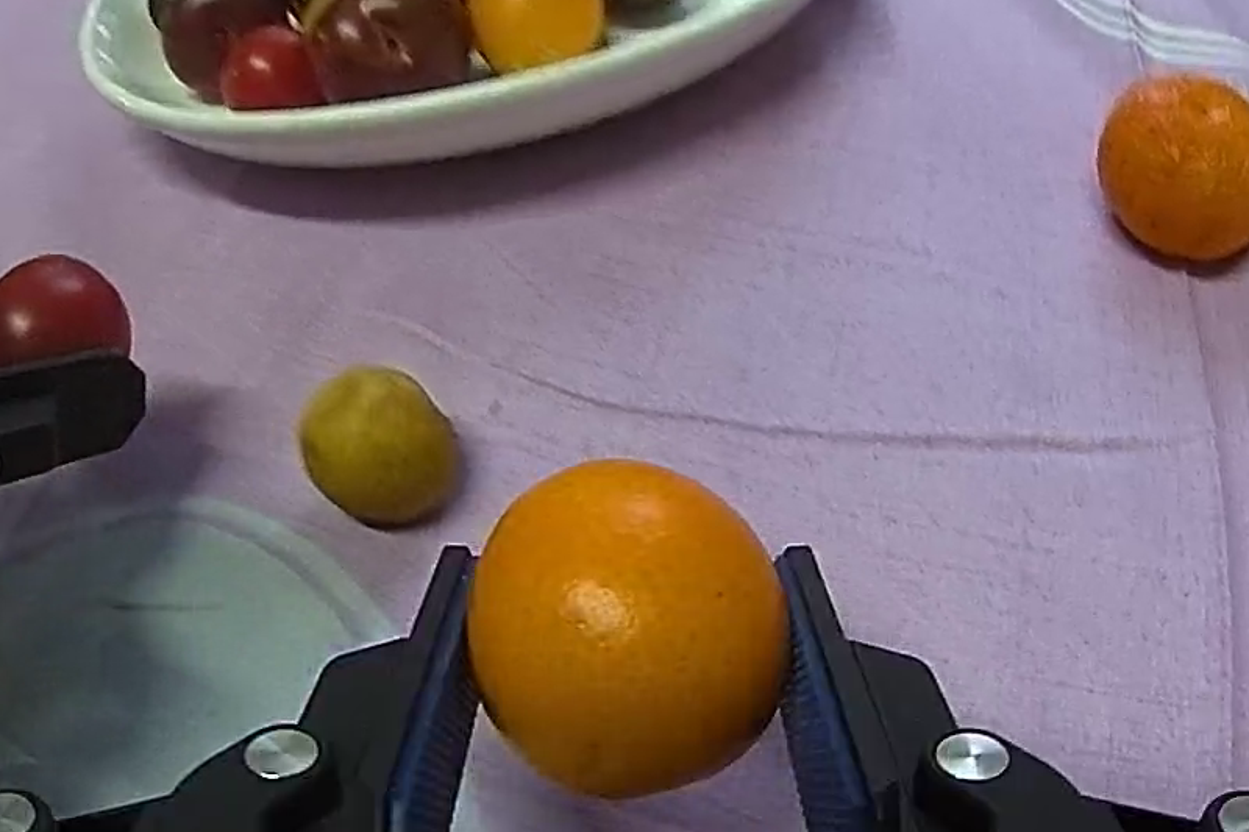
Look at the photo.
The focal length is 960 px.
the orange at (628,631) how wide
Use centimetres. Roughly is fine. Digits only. 3
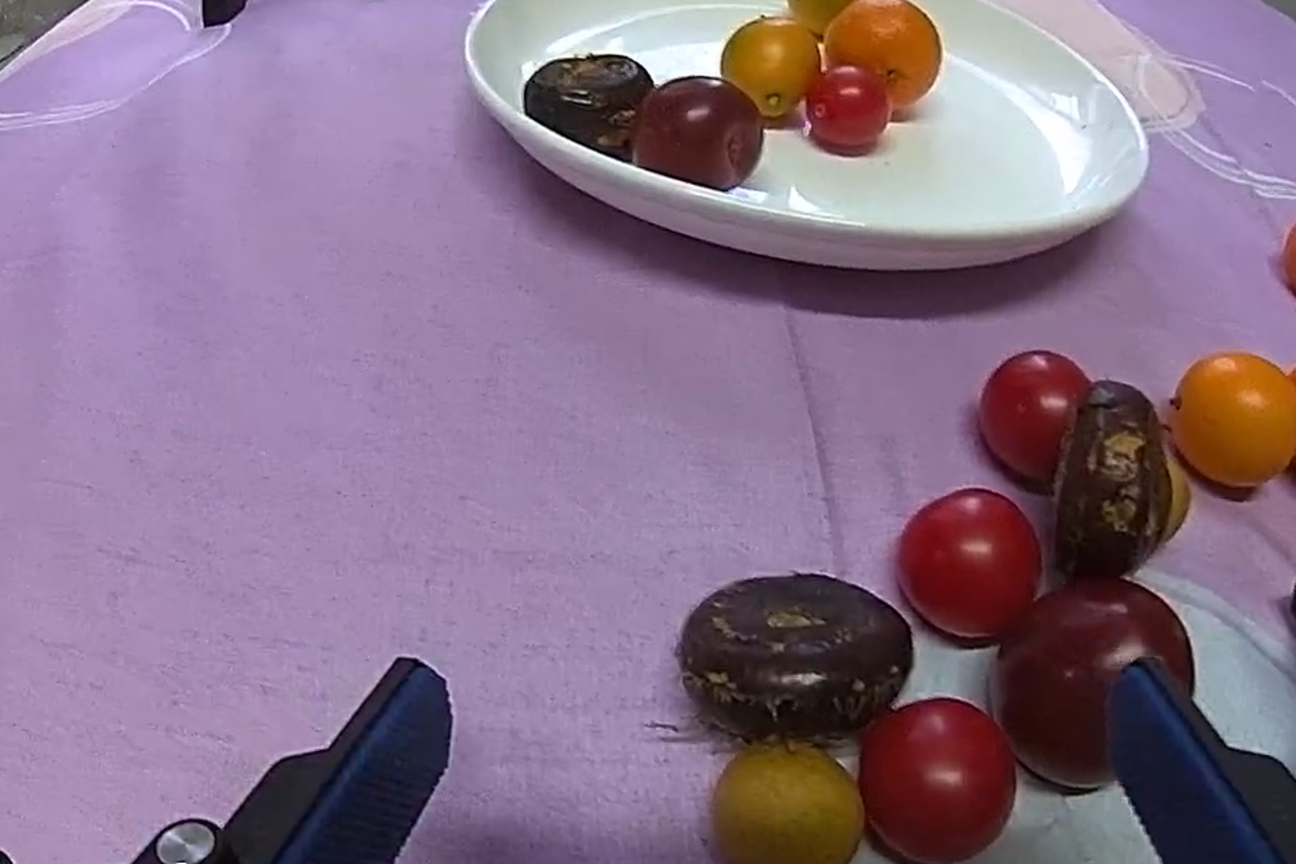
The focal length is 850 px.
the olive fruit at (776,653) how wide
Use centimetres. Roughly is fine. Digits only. 4
